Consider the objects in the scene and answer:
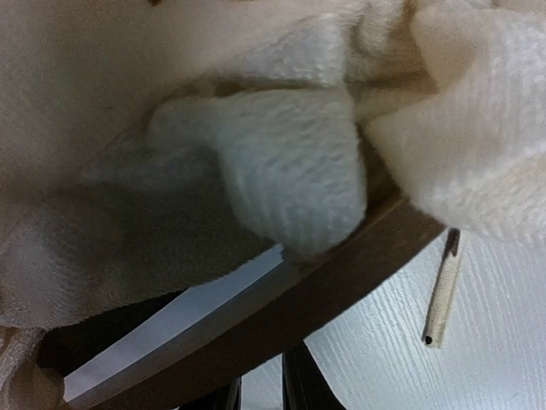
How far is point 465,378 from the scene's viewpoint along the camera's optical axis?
126mm

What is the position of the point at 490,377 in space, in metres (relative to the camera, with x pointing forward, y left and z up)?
(0.123, -0.145, -0.114)

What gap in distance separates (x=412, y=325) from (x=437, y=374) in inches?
1.65

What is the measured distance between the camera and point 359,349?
139mm

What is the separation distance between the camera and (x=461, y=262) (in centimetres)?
13.1

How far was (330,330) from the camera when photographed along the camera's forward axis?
0.14m

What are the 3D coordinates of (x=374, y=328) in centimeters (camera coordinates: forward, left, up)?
(13.8, -5.9, -6.9)

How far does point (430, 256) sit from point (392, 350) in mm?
56

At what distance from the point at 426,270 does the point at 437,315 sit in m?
0.03

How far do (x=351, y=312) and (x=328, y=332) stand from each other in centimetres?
1.7

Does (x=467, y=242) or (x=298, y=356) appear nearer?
(x=298, y=356)

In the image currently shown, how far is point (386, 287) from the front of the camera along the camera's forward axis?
0.454ft

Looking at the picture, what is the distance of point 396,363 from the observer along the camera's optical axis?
0.14 meters

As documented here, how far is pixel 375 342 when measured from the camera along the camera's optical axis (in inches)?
5.42

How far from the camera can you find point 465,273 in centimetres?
13.0

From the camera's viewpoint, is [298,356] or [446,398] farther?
[446,398]
